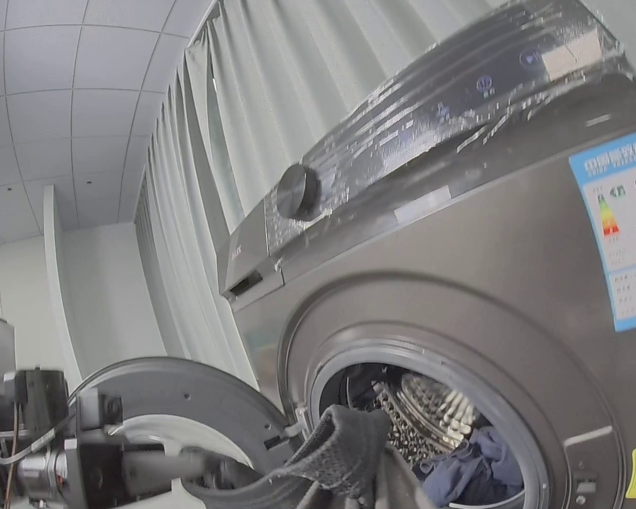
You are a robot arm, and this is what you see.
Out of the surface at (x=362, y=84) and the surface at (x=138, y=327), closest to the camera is the surface at (x=362, y=84).
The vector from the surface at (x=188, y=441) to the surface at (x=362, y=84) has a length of one hundred six centimetres.
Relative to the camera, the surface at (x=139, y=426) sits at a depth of thirty-one centimetres.
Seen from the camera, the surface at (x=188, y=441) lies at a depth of thirty-three centimetres.
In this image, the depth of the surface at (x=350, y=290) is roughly twenty-seven centimetres.
